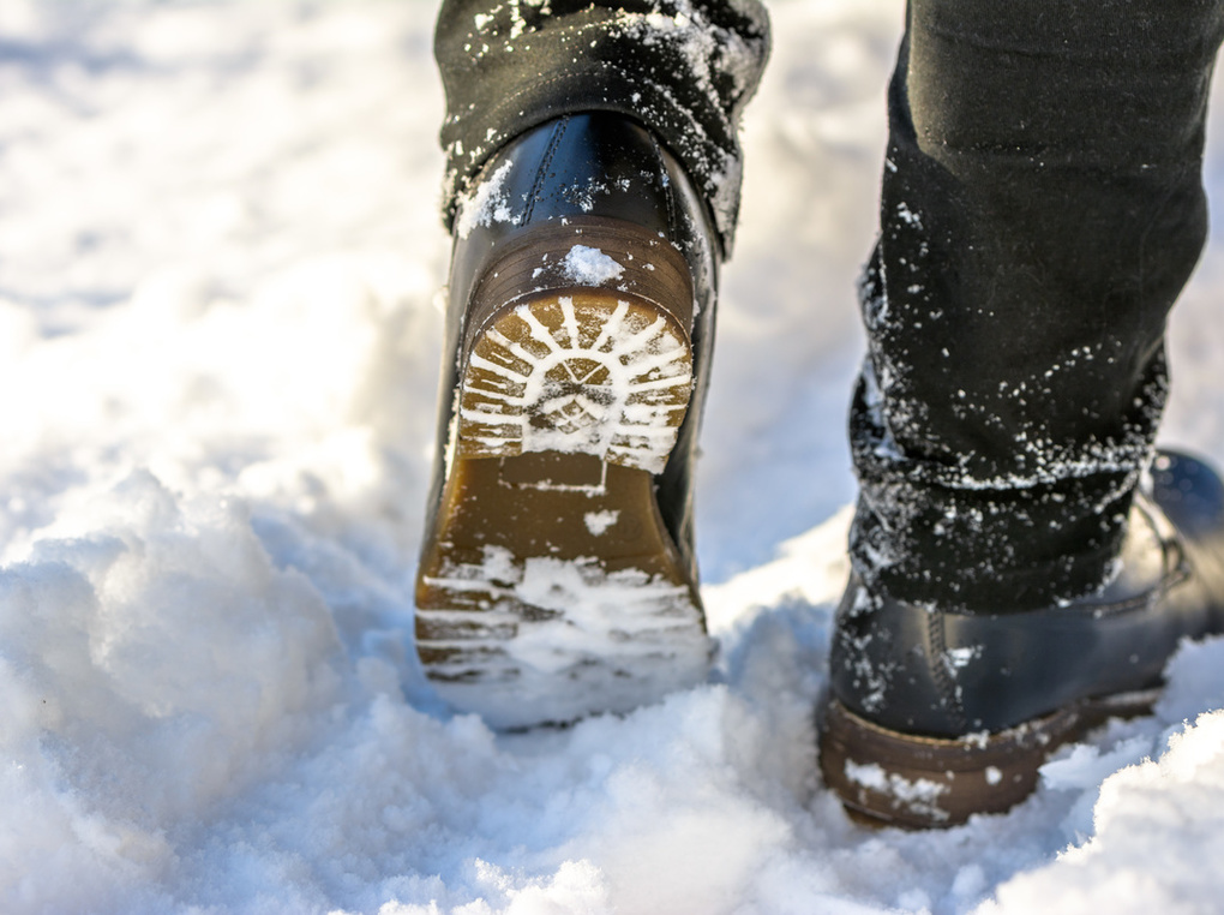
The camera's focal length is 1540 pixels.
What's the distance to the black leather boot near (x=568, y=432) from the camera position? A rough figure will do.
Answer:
0.55 meters.
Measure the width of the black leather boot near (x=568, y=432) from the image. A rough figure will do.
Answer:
0.09 meters.
